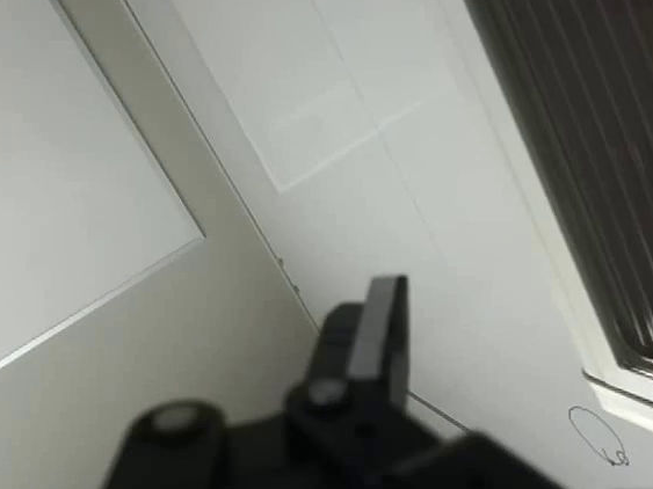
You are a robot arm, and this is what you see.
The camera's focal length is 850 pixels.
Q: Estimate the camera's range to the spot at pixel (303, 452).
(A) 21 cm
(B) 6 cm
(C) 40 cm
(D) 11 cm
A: (D) 11 cm
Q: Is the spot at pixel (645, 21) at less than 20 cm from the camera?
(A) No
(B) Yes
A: (A) No
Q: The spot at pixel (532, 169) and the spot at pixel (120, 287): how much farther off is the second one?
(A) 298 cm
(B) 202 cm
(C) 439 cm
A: (B) 202 cm
